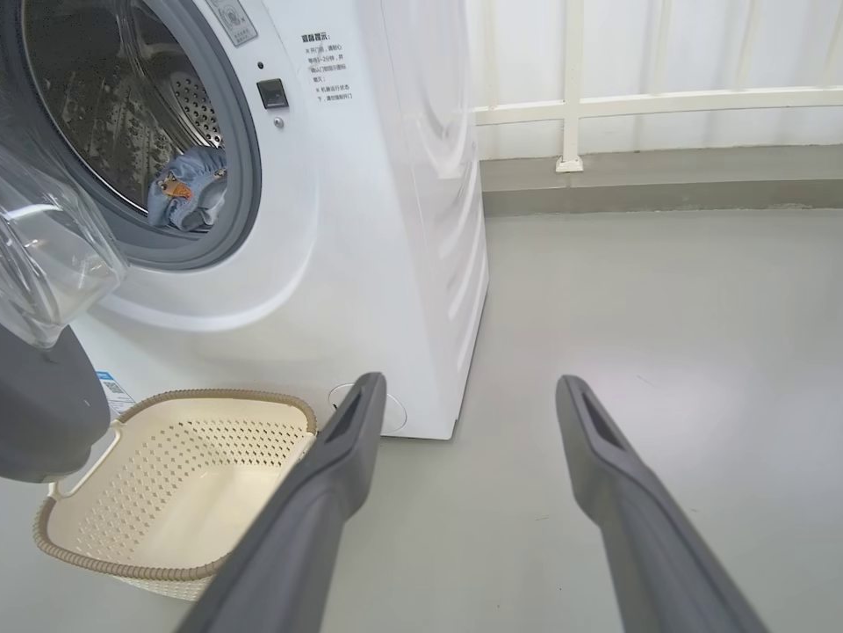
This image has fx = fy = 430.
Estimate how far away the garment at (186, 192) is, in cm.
51.2
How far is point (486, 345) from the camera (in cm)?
74.6
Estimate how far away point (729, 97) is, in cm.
101.1
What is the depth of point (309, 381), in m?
0.544
